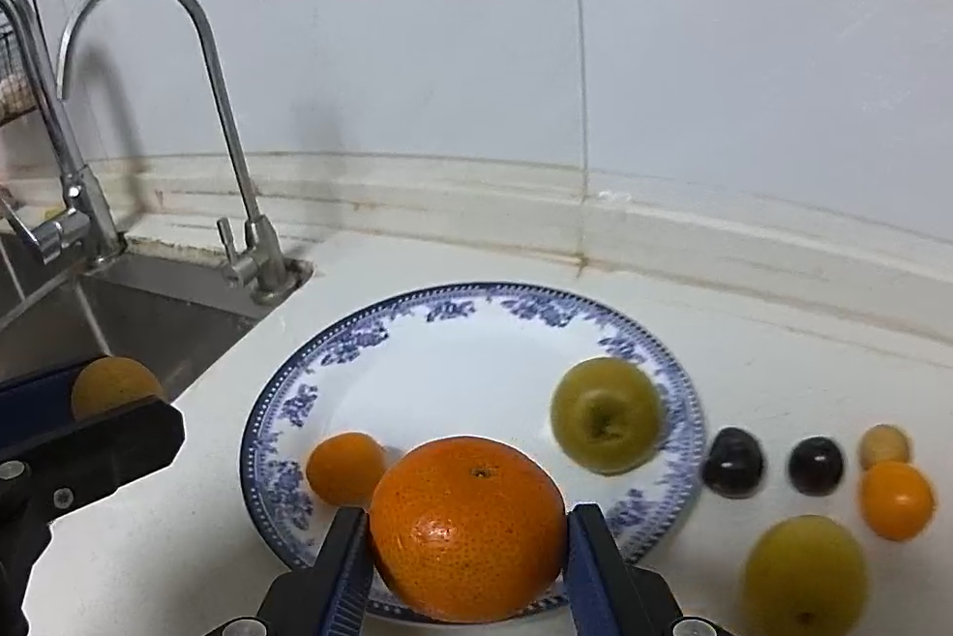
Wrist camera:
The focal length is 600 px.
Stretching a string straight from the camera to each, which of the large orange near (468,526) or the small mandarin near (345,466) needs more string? the small mandarin
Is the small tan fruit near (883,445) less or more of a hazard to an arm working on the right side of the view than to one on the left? more
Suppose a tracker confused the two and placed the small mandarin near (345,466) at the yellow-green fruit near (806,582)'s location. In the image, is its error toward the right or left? right
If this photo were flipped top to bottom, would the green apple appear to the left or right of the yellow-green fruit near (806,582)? left
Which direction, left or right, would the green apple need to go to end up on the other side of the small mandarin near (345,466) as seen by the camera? left
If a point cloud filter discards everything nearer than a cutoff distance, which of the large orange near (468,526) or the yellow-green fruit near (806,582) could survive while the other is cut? the yellow-green fruit
